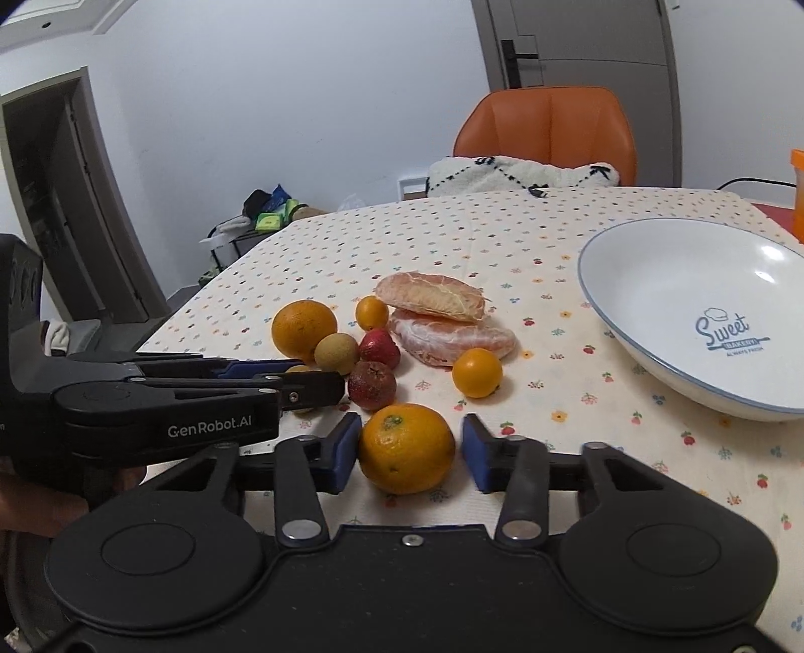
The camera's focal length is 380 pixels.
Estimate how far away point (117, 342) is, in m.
2.241
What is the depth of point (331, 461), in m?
0.098
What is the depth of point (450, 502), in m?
0.143
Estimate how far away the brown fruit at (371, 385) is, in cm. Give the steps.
True span ≈ 2.5 cm
Opposite edges: (347, 385), (396, 385)
Apparent span = 396 - 347 = 49 px
Depth = focal length × true span / apparent span = 380 × 2.5 / 49 = 19.4 cm
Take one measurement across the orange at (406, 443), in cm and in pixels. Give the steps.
True span ≈ 3.3 cm
Opposite edges: (406, 403), (406, 494)
Apparent span = 494 - 403 = 91 px
